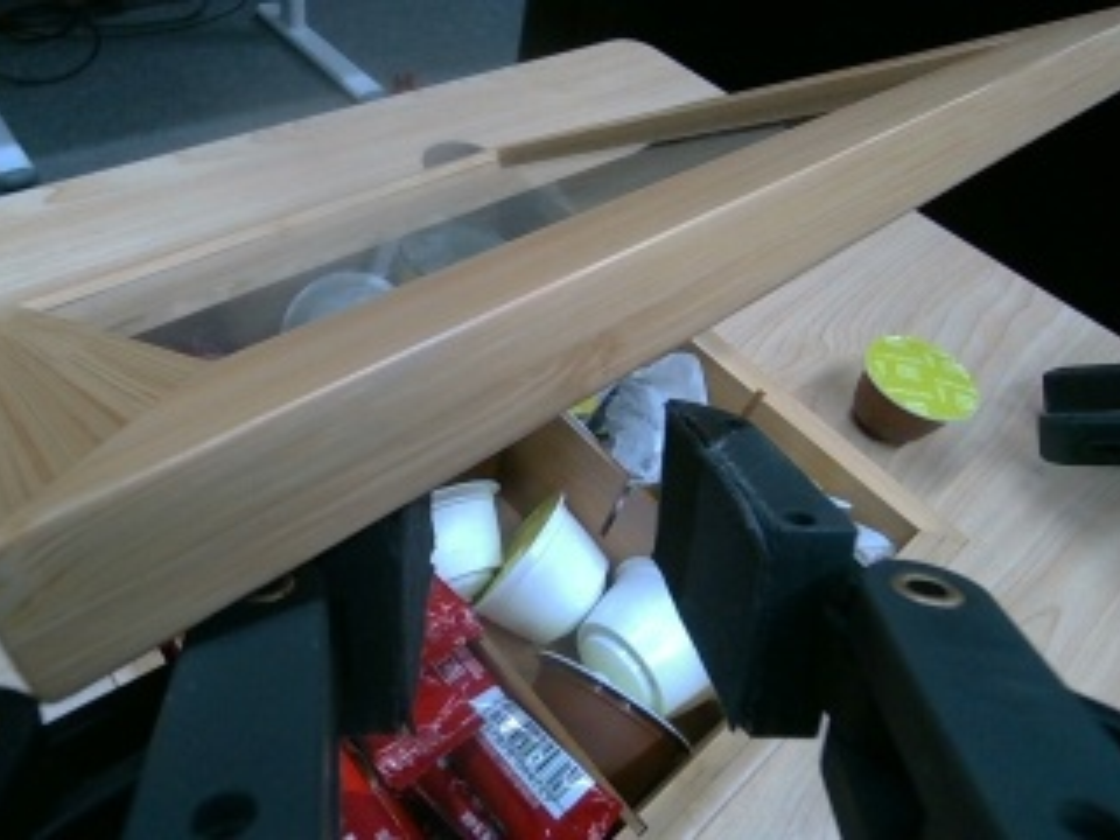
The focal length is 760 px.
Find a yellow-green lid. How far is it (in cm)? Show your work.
Pixel: (918, 376)
Endpoints: (868, 351), (977, 405)
Apparent span = √((977 - 868)² + (405 - 351)²) = 122 px
True span ≈ 5.2 cm
Depth = focal length × true span / apparent span = 760 × 5.2 / 122 = 32.4 cm
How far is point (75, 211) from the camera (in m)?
0.388
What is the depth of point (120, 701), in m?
0.065
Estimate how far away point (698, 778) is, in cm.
18.2
